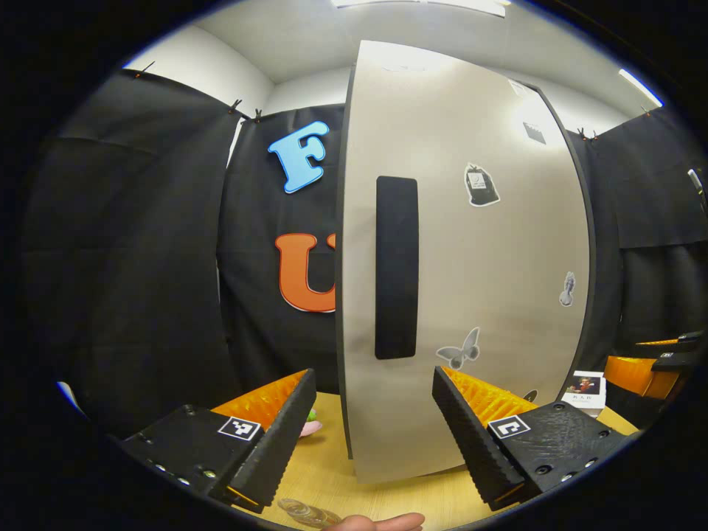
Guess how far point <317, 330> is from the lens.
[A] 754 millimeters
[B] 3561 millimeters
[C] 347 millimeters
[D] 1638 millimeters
A

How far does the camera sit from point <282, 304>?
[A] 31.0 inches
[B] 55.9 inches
A

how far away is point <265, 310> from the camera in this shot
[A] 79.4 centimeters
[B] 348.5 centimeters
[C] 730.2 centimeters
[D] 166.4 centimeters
A

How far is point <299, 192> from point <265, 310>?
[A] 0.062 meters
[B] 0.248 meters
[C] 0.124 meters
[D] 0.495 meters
D

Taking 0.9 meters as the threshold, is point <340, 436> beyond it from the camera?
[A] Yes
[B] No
B

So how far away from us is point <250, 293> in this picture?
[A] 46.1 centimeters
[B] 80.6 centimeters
B

